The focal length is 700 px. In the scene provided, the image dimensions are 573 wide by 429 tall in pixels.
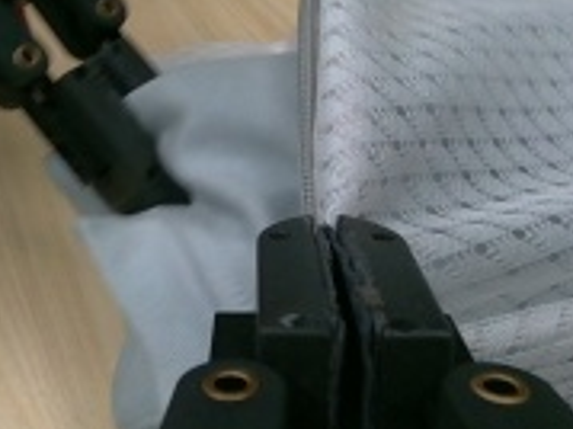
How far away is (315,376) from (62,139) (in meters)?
0.106

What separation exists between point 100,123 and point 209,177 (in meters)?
0.027

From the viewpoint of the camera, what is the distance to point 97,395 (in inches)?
7.55

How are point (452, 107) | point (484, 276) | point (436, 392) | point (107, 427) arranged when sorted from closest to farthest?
point (436, 392) < point (484, 276) < point (452, 107) < point (107, 427)

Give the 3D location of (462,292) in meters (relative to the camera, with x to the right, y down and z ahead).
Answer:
(0.034, 0.015, 0.138)

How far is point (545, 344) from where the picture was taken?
0.136 meters

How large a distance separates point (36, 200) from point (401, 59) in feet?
0.482

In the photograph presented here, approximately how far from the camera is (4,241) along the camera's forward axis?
9.13 inches

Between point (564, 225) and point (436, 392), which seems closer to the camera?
point (436, 392)

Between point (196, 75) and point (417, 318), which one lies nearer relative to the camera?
point (417, 318)

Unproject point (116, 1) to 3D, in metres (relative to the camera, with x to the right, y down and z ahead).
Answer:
(-0.041, -0.051, 0.165)

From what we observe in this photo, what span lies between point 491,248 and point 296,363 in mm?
75

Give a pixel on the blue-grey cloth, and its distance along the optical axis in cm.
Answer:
[196,254], 15.1 cm

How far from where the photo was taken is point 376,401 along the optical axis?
74mm

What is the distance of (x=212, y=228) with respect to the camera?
157 mm

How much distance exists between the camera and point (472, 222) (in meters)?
0.140

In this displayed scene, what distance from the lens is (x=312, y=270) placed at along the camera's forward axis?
8.8cm

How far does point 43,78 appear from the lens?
0.151 metres
